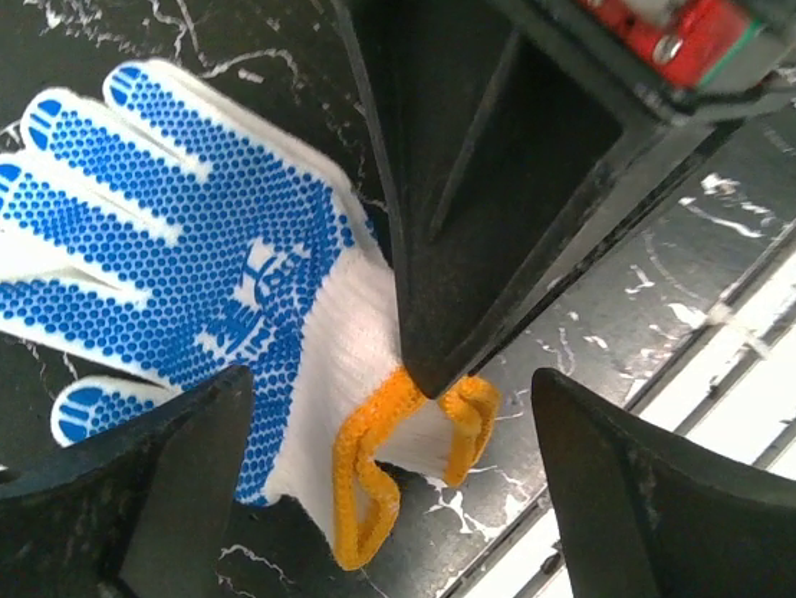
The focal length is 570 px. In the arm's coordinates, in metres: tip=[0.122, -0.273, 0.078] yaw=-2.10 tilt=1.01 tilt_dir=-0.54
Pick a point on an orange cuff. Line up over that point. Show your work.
Orange cuff: at (470, 404)
Spot straight below the gripper: (391, 380)
Offset right in the picture ≈ 0.020 m
Offset up in the picture ≈ -0.006 m
Picture right, in the arm's axes = (cos(yaw), sin(yaw)) = (cos(-2.10), sin(-2.10)) = (-0.505, -0.863)
Picture up, in the arm's axes = (-sin(yaw), cos(yaw)) = (0.863, -0.505)
Move = offset right × picture right + offset up × picture up = 0.020 × (-0.505, -0.863) + (-0.006) × (0.863, -0.505) = (-0.015, -0.014) m
Goal = tip + move = (0.122, -0.273) + (-0.015, -0.014) = (0.107, -0.287) m
Distance to move = √((-0.015)² + (-0.014)²) = 0.021 m
Lined up before the move (within 0.02 m)? 0.021 ≥ 0.02, so no
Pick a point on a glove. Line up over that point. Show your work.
Glove: at (177, 243)
Spot straight below the gripper: (391, 380)
Offset right in the picture ≈ -0.086 m
Offset up in the picture ≈ 0.055 m
Picture right, in the arm's axes = (cos(yaw), sin(yaw)) = (cos(-2.10), sin(-2.10)) = (-0.505, -0.863)
Picture up, in the arm's axes = (-sin(yaw), cos(yaw)) = (0.863, -0.505)
Move = offset right × picture right + offset up × picture up = -0.086 × (-0.505, -0.863) + 0.055 × (0.863, -0.505) = (0.091, 0.046) m
Goal = tip + move = (0.122, -0.273) + (0.091, 0.046) = (0.213, -0.227) m
Distance to move = √(0.091² + 0.046²) = 0.102 m
Lined up before the move (within 0.02 m)? 0.102 ≥ 0.02, so no
